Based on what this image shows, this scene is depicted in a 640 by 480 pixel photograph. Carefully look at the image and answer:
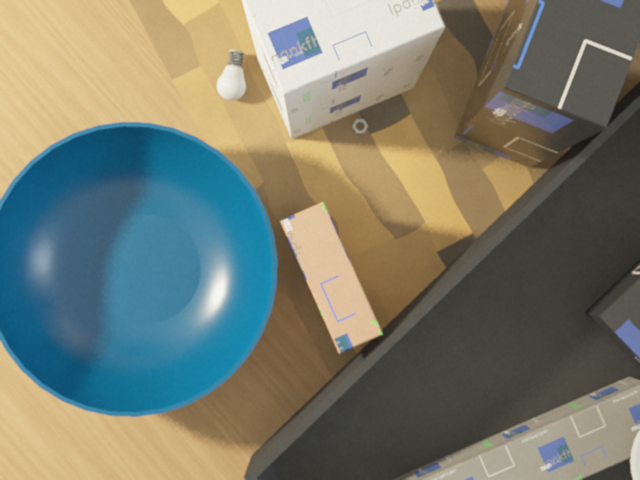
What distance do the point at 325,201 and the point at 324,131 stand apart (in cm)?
5.1

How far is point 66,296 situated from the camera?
2.208ft

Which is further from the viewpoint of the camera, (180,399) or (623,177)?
(623,177)

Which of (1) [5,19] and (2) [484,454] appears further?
(1) [5,19]

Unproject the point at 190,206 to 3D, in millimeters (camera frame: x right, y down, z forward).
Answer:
(-93, -24, 678)

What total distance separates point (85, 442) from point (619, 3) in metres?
0.462

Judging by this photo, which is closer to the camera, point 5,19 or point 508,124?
point 508,124

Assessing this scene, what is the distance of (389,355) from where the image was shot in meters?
0.679

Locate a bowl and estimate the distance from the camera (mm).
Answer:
[133,269], 680 mm

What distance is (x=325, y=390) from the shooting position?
25.41 inches

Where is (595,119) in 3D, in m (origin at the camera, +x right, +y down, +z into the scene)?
(0.147, -0.064, 0.503)

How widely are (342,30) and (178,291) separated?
25.0cm

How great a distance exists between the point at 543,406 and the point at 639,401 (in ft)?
0.226

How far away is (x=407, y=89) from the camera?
0.684 m

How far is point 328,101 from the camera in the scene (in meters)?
0.598

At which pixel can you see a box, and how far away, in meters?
[340,53], 0.518 meters

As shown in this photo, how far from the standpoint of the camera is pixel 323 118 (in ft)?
2.151

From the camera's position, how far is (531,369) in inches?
26.74

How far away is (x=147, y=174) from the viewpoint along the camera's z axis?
671mm
